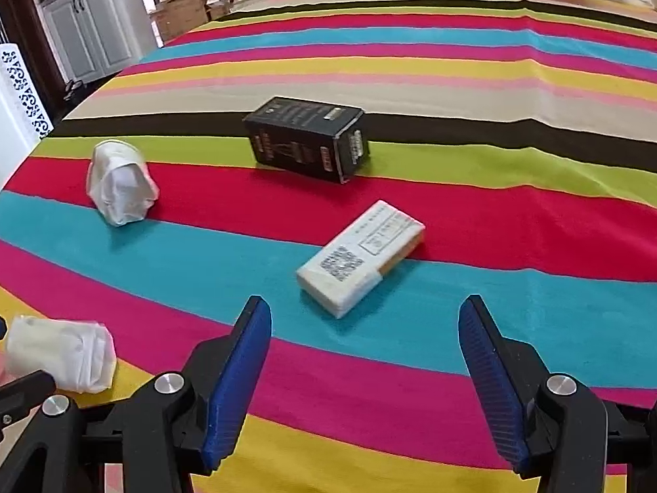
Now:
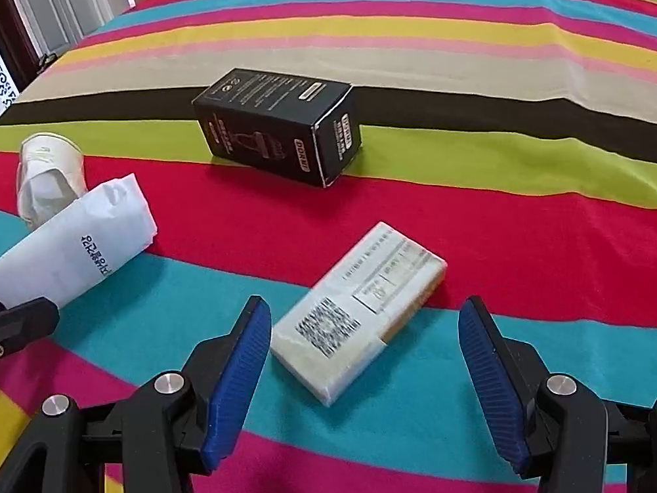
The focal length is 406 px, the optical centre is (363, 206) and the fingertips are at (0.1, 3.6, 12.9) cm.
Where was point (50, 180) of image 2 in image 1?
[129, 172]
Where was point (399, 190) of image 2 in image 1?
[396, 185]
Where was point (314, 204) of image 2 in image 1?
[333, 194]
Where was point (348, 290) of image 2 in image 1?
[356, 241]
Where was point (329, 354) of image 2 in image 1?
[341, 279]
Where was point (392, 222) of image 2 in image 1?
[390, 205]
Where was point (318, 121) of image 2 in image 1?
[338, 133]
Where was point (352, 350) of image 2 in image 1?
[357, 276]
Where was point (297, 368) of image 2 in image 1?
[318, 288]
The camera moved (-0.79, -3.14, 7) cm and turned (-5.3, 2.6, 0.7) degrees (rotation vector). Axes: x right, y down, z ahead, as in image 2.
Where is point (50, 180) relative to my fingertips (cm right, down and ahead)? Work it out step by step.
Same point in image 1: (129, 172)
Lens distortion: too large to triangulate
Depth by eye ~ 17.3 cm
Right of the camera ~ -17.1 cm
Down from the camera ~ -1.5 cm
Offset = (right, down, depth) - fingertips = (-17.1, -1.5, 17.3) - (0.1, 3.6, 12.9) = (-17.2, -5.1, 4.4) cm
Between the fingers? no
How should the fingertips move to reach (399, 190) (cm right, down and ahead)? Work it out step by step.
Same point in image 1: (396, 185)
Lens distortion: small
With the camera's turn undone = (396, 185) rotated by (5.3, -2.6, -0.7) degrees = (377, 147)
Parallax in y = 147 - 190 = -43 px
Pixels from centre = 147 - 206 = -59 px
Depth = (focal length * move down - pixels from centre * move ahead) / parallax = (406 * (-3.14) - (-59) * 7) / (-43) = (-1274.84 - (-413)) / (-43) = -861.84 / (-43) = 20.0 cm
Right of the camera = (x - centre x) * depth / focal length = (399 - 363) * 20.0 / 406 = 1.8 cm
Down from the camera = (y - centre y) * depth / focal length = (190 - 206) * 20.0 / 406 = -0.8 cm
Offset = (right, down, depth) - fingertips = (1.8, -0.8, 20.0) - (0.1, 3.6, 12.9) = (1.7, -4.4, 7.1) cm
Between the fingers? no
